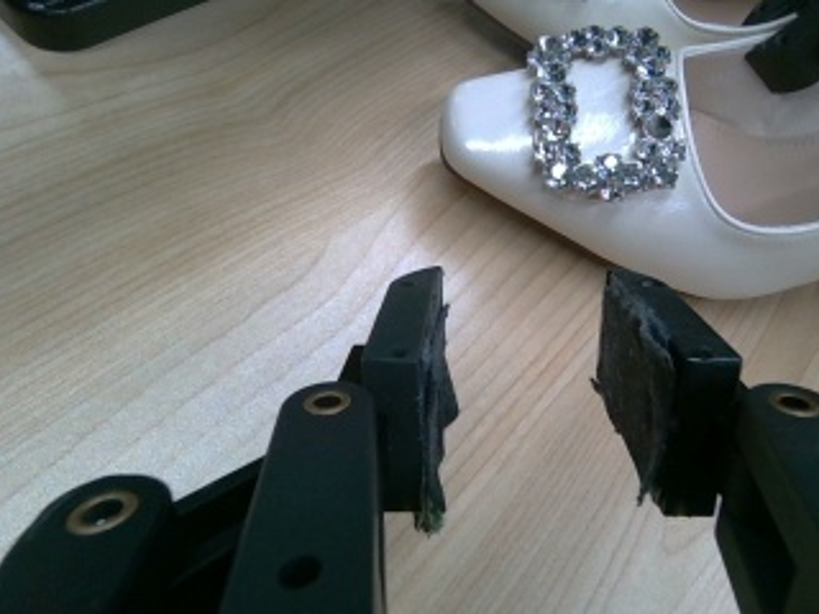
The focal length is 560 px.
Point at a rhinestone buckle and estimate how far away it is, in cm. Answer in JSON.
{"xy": [612, 175], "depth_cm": 15.3}
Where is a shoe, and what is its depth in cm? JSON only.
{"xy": [725, 24], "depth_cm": 19.3}
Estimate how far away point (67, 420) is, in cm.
12.7
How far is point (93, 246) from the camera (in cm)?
14.5
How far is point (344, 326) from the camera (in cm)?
15.6
